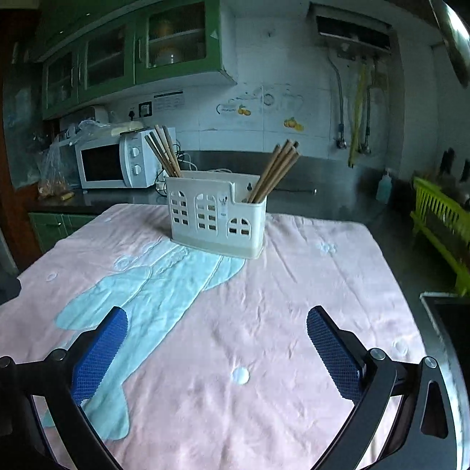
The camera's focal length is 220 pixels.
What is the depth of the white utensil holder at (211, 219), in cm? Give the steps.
Real size ≈ 15.9 cm
Edges: (212, 252), (217, 172)
Size in the image = √((217 − 212)² + (252 − 172)²) = 80 px
Depth = focal length × real size / size in the image = 220 × 15.9 / 80 = 43.7 cm
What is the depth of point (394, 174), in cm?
71.2
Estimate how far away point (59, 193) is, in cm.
99.0
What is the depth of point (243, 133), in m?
1.00
